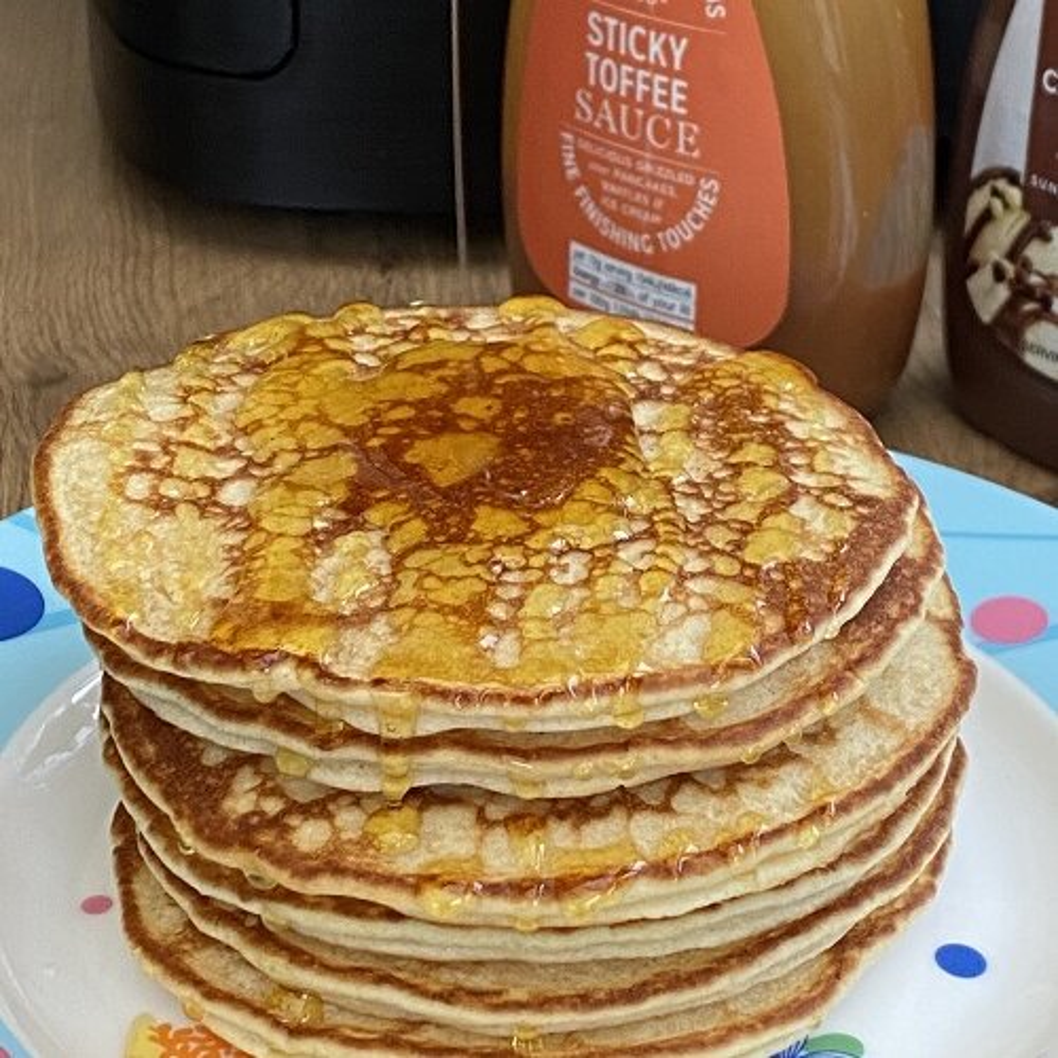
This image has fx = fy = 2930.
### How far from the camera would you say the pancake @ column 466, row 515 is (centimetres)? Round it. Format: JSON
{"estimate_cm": 48}

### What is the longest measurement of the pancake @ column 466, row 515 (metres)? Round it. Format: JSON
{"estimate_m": 0.14}

